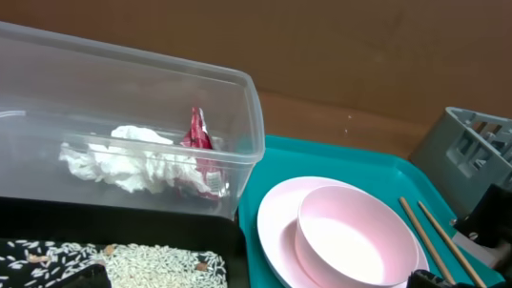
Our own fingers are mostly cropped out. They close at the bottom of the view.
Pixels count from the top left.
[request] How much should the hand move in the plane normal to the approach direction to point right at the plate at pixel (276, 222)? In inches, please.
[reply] The in-plane displacement from the gripper axis to the plate at pixel (276, 222) amounts to 0.7 in right and 4.8 in down.
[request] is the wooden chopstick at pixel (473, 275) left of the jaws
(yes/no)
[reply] No
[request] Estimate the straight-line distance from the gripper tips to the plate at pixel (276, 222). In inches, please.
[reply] Something like 9.4 in.
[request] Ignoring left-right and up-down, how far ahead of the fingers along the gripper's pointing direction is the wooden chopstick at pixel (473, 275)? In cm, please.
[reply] Roughly 19.4 cm ahead of the tips.
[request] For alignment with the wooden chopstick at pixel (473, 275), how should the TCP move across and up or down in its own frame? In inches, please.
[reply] Move the gripper 9.7 in right and 7.4 in down.
